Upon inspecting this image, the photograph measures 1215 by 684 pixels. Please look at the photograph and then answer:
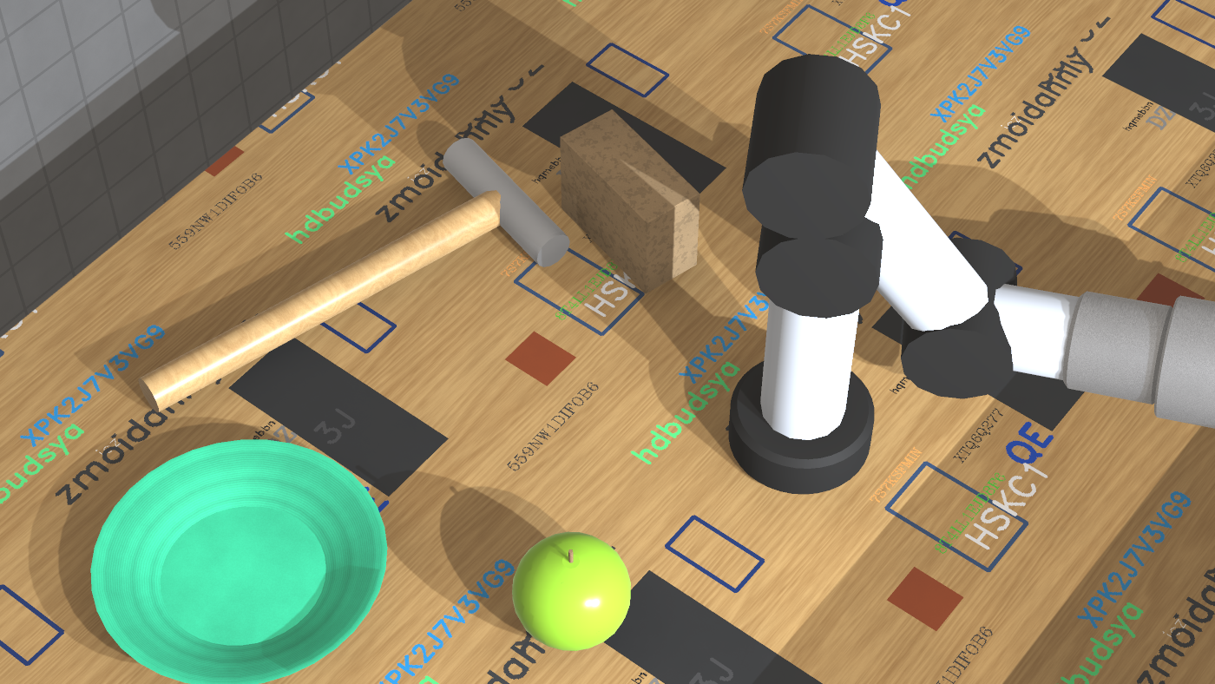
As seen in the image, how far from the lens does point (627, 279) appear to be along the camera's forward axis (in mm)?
1498

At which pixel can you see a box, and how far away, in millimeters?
(629, 200), 1446 millimeters

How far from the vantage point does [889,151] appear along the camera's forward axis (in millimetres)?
1571

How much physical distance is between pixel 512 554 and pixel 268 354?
0.222 m

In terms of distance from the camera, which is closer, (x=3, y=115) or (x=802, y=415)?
(x=802, y=415)

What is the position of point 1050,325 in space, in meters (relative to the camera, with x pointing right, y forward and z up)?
(0.265, 1.354, 0.010)

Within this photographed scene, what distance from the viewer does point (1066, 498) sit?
138.8cm

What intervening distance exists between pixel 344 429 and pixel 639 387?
188 millimetres

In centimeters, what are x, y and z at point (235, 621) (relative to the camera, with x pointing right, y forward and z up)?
(-21.8, 132.8, -16.4)

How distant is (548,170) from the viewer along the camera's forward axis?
5.116 ft

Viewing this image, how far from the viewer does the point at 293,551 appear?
1.358 m

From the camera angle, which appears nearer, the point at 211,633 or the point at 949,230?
the point at 211,633

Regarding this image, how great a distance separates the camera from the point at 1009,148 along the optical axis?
1.573 metres

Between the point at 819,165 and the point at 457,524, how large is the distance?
35.1 centimetres

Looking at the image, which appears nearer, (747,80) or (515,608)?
(515,608)

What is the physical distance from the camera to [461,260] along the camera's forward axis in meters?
1.508

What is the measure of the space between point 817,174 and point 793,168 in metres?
0.013

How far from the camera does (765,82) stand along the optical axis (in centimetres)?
122.0
